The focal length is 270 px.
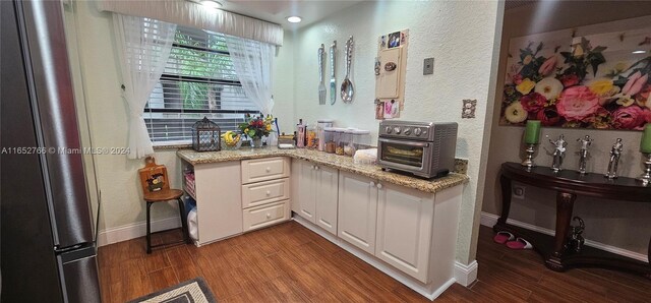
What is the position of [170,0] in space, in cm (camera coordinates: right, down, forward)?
(-137, -133, 235)

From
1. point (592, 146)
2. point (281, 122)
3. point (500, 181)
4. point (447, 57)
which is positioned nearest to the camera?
point (447, 57)

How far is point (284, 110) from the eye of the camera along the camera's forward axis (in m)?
3.45

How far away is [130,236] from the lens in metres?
2.54

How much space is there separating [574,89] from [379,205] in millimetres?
2059

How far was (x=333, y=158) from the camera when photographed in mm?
2508

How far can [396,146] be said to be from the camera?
6.25ft

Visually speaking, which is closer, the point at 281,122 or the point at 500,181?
the point at 500,181

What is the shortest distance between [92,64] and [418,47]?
8.72 ft

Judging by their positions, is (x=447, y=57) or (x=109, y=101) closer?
(x=447, y=57)

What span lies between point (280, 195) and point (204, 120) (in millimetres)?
1075

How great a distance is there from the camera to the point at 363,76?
259 cm

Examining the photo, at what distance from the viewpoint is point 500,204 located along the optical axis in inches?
113

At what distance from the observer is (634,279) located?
203cm

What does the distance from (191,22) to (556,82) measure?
11.2 ft

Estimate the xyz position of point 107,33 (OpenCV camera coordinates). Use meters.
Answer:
(-1.83, -1.00, 2.24)

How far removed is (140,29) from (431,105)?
254 centimetres

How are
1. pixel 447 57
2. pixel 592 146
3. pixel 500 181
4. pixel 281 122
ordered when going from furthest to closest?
1. pixel 281 122
2. pixel 500 181
3. pixel 592 146
4. pixel 447 57

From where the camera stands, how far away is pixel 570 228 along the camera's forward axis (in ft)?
7.52

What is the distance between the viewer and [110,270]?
192 cm

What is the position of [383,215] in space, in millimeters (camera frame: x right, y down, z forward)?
(429, 466, 1958)

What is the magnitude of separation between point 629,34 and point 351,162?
239 cm

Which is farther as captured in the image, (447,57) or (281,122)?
(281,122)
